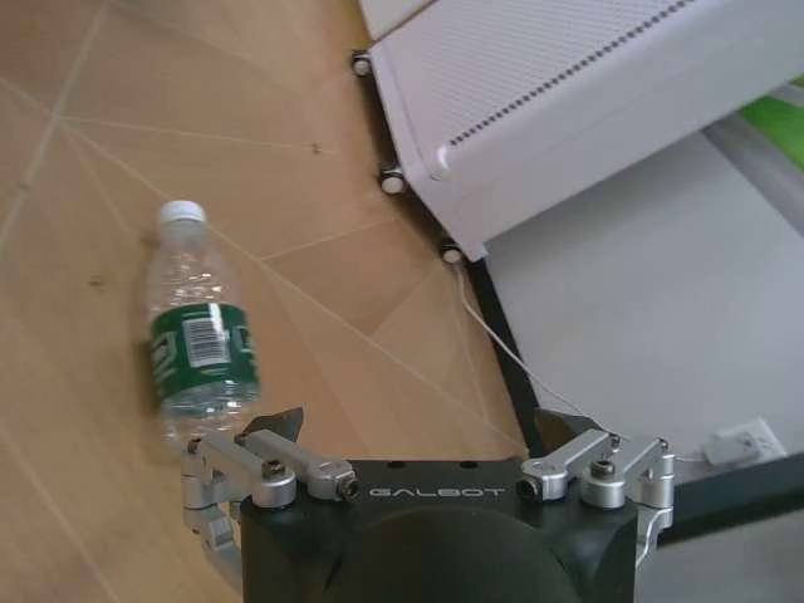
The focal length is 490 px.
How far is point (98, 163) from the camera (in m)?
0.362
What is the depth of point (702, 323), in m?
1.020
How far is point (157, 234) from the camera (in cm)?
38.3
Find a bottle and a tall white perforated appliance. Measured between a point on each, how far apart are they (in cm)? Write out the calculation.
Bottle: pixel (202, 354), depth ≈ 29.7 cm
Tall white perforated appliance: pixel (518, 101), depth ≈ 90.2 cm
Offset across the image ≈ 53.1 cm
Depth offset = 90.2 - 29.7 = 60.5 cm
Total distance = √(offset across the image² + depth offset²) = √(53.1² + 60.5²) = 80.5 cm
